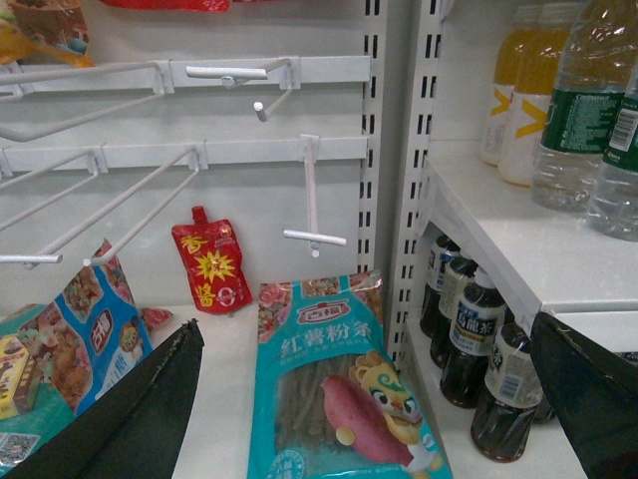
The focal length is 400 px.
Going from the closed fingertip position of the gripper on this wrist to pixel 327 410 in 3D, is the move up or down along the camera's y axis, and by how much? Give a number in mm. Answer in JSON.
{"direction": "down", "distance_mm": 152}

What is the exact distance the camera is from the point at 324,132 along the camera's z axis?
545 millimetres

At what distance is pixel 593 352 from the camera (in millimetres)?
82

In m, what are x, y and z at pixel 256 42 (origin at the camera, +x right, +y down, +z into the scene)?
(-0.088, -0.247, 0.478)

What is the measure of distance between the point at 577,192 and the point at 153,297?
61.2cm

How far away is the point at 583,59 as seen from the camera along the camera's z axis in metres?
0.345

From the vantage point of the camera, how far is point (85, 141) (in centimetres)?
51.0

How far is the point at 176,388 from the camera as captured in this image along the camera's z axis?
83 millimetres

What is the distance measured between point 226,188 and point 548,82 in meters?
0.414

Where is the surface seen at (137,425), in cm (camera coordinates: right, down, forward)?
(-3.4, 3.1, 6.9)

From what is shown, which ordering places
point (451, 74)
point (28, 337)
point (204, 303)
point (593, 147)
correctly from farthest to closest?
point (204, 303) > point (451, 74) > point (593, 147) > point (28, 337)

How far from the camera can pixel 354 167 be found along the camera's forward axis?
0.580 metres

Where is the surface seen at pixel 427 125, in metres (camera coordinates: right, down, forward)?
(0.136, -0.172, 0.560)

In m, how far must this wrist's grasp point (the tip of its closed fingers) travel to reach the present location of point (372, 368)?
0.403

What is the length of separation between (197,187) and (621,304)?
50.2 cm

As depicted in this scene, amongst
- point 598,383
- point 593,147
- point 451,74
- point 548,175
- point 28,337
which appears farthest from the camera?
point 451,74

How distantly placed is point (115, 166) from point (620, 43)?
552 mm

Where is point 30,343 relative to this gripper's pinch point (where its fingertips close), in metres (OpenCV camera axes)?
(-0.235, 0.050, 0.200)

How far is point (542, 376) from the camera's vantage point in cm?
9.6

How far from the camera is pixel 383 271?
70.8 cm

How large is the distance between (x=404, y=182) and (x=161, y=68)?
35.3 cm

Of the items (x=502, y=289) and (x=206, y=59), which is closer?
(x=502, y=289)

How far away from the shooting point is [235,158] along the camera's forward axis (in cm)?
52.2

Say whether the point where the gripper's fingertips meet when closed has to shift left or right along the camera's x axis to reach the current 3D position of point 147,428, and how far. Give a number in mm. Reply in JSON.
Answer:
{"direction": "left", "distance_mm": 42}

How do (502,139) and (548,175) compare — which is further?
(502,139)

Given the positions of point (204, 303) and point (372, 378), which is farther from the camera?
point (204, 303)

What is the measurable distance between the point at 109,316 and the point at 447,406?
439 millimetres
